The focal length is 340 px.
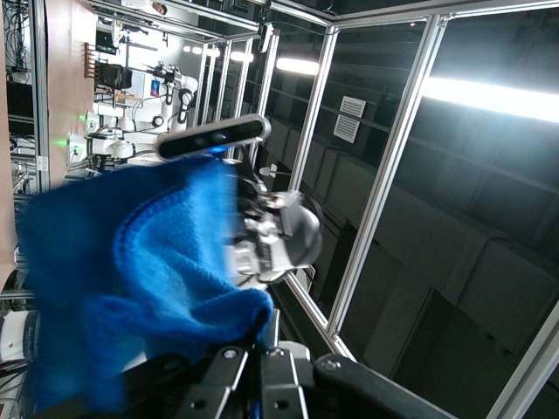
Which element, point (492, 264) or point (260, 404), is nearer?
point (260, 404)

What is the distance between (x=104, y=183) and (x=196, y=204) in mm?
40

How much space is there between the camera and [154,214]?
0.444ft

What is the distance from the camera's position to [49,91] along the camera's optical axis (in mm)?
1713

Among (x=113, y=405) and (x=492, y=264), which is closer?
(x=113, y=405)

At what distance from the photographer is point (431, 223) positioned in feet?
7.949

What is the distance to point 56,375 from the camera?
0.390ft

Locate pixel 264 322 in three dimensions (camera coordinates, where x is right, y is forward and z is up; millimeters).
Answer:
(-7, 131, -42)

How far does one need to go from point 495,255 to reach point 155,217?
7.500ft

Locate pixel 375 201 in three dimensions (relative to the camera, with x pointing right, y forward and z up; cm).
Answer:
(30.0, 109.3, 3.9)

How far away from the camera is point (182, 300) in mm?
131

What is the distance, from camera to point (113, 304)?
0.115 metres

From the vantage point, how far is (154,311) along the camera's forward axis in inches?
4.65

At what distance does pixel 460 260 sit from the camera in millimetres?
2204

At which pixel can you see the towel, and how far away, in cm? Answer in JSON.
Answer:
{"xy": [149, 253], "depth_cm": 13.1}

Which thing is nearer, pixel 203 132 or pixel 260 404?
pixel 260 404

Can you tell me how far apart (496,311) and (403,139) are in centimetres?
155.1

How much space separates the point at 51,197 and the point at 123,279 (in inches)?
1.90
